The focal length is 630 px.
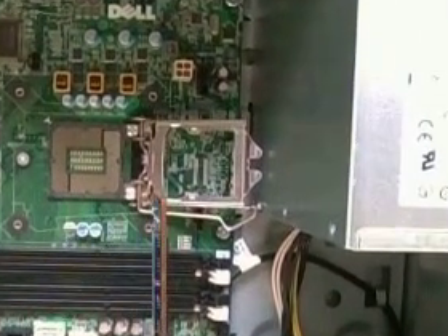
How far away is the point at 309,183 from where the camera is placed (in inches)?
10.78

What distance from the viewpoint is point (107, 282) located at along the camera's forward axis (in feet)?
1.159

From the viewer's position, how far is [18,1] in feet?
1.131

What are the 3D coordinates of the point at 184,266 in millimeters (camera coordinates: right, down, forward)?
(-23, 57, 362)

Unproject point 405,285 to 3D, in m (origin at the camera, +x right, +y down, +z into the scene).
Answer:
(0.109, 0.073, 0.406)

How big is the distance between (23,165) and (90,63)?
0.227ft

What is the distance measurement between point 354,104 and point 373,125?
0.39 inches

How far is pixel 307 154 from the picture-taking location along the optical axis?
10.92 inches

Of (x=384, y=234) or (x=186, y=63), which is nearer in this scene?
(x=384, y=234)

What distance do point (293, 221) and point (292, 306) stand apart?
105 millimetres

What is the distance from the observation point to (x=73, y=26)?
351 millimetres

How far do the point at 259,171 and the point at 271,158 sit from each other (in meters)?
0.015

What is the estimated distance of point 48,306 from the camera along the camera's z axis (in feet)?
1.139

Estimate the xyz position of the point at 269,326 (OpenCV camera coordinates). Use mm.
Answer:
(27, 97, 390)

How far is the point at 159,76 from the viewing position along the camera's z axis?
0.361 meters

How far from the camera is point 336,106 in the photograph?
0.247 m

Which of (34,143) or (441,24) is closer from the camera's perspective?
(441,24)

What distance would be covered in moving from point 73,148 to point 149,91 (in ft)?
0.177

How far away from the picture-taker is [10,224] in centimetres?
34.7

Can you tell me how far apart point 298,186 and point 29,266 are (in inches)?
6.29

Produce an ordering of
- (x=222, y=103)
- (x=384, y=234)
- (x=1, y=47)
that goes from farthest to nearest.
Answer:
(x=222, y=103), (x=1, y=47), (x=384, y=234)

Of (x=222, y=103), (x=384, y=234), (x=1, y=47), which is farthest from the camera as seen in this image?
(x=222, y=103)
